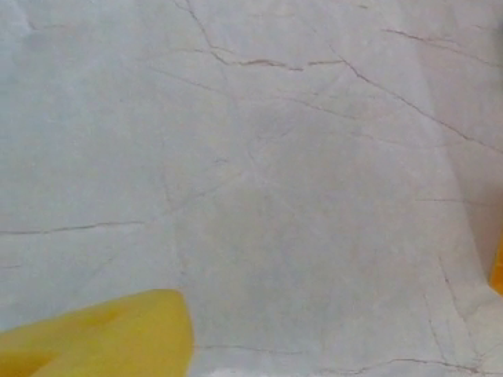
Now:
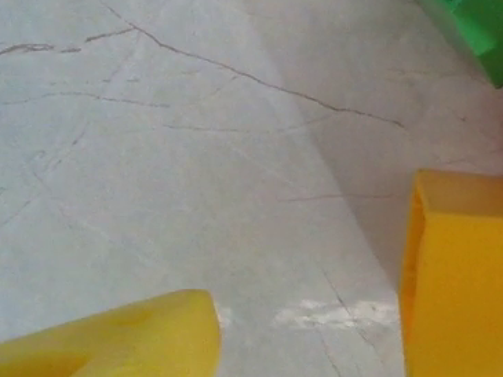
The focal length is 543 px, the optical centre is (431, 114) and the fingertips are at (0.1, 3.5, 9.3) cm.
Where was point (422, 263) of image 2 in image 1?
out of view
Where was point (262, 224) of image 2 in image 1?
[402, 215]
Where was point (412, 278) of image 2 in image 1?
out of view
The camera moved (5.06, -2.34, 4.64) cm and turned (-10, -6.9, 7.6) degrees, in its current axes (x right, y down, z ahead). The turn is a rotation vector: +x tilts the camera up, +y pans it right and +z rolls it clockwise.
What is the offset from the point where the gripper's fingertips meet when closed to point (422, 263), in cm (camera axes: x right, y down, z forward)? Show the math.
Same point in image 1: out of view, so can't triangulate
Depth by eye: about 9.1 cm
Right of the camera = (x - centre x) * depth / focal length = (422 - 431) * 9.1 / 543 = -0.2 cm
Down from the camera = (y - centre y) * depth / focal length = (263 - 114) * 9.1 / 543 = 2.5 cm
Offset = (right, down, depth) - fingertips = (-0.2, 2.5, 9.1) - (0.1, 3.5, 9.3) = (-0.3, -1.0, -0.2) cm
Between the fingers? yes
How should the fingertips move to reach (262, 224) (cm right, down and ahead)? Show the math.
Same point in image 1: (402, 215)
Lens distortion: small
Corrected for the turn = (402, 215) rotated by (10, 6.9, -7.6) degrees = (475, 118)
Shift in x = 475 - 262 = 213 px
Pixels from centre = 475 - 431 = 44 px
Depth = (focal length * move right - pixels from centre * move ahead) / shift = (543 * 5.06 - 44 * 4.64) / 213 = (2747.58 - 204.16) / 213 = 2543.42 / 213 = 11.9 cm
Right of the camera = (x - centre x) * depth / focal length = (262 - 431) * 11.9 / 543 = -3.7 cm
Down from the camera = (y - centre y) * depth / focal length = (224 - 114) * 11.9 / 543 = 2.4 cm
Offset = (right, down, depth) - fingertips = (-3.7, 2.4, 11.9) - (0.1, 3.5, 9.3) = (-3.8, -1.1, 2.6) cm
Between the fingers? no
